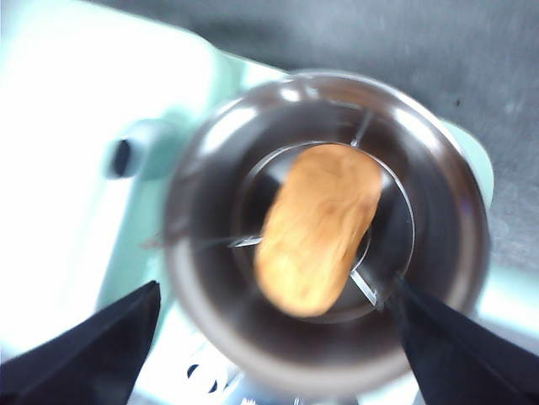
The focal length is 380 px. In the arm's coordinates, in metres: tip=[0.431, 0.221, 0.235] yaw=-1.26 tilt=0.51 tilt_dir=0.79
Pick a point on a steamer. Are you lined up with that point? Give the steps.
Steamer: pixel (439, 152)
Where the gripper would land: (312, 270)
Error right in the picture ≈ 0.056 m
Error up in the picture ≈ 0.053 m
Picture right, in the arm's axes = (cos(yaw), sin(yaw)) = (cos(-1.26), sin(-1.26)) = (0.306, -0.952)
Picture up, in the arm's axes = (-sin(yaw), cos(yaw)) = (0.952, 0.306)
Move = error right × picture right + error up × picture up = 0.056 × (0.306, -0.952) + 0.053 × (0.952, 0.306) = (0.068, -0.037) m
New position = tip + move = (0.431, 0.221) + (0.068, -0.037) = (0.499, 0.184) m
Distance to move = √(0.068² + (-0.037)²) = 0.077 m
Lined up (within 0.02 m)? 0.077 ≥ 0.02, so no
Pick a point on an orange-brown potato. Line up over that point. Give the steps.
Orange-brown potato: pixel (320, 226)
Where the gripper would land: (312, 270)
Error right in the picture ≈ 0.004 m
Error up in the picture ≈ 0.022 m
Picture right, in the arm's axes = (cos(yaw), sin(yaw)) = (cos(-1.26), sin(-1.26)) = (0.306, -0.952)
Picture up, in the arm's axes = (-sin(yaw), cos(yaw)) = (0.952, 0.306)
Move = error right × picture right + error up × picture up = 0.004 × (0.306, -0.952) + 0.022 × (0.952, 0.306) = (0.022, 0.003) m
New position = tip + move = (0.431, 0.221) + (0.022, 0.003) = (0.453, 0.224) m
Distance to move = √(0.022² + 0.003²) = 0.022 m
Already lined up (within 0.02 m)? 0.022 ≥ 0.02, so no
